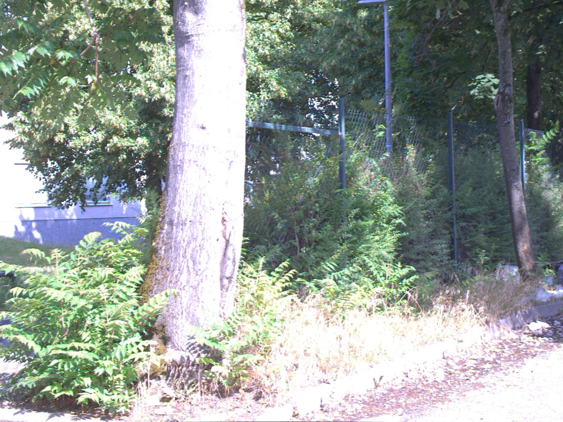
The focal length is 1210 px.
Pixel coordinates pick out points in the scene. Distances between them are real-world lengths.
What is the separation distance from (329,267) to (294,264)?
420 millimetres

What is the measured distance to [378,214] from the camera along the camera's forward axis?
11.5m

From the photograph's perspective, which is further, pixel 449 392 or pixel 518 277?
pixel 518 277

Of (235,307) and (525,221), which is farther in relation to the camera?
(525,221)

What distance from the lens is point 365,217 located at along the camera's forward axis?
1132 centimetres

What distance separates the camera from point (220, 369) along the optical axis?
7863 mm

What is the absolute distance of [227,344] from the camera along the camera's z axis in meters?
7.80

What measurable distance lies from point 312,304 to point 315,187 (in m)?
1.77

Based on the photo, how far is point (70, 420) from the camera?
7.54 meters

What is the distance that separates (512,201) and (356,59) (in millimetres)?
9683

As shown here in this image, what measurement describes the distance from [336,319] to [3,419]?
8.55 feet

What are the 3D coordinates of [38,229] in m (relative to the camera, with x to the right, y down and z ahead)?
(-8.09, 0.61, 40.09)

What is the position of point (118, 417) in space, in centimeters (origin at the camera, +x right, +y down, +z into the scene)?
(-103, 129, 759)

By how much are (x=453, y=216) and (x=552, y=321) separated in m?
1.76

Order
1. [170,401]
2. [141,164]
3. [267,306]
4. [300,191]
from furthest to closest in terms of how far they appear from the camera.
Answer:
[141,164]
[300,191]
[267,306]
[170,401]

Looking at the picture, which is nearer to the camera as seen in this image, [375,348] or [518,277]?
[375,348]

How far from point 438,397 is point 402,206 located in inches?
142

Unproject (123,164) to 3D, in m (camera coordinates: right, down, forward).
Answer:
(-3.07, -0.90, 23.42)

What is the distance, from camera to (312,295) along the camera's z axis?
9455 millimetres

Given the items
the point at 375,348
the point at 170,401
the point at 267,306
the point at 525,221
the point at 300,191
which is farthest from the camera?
the point at 525,221

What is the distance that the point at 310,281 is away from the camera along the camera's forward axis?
1038 cm

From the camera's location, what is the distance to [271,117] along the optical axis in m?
23.3

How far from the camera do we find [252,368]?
25.6 ft
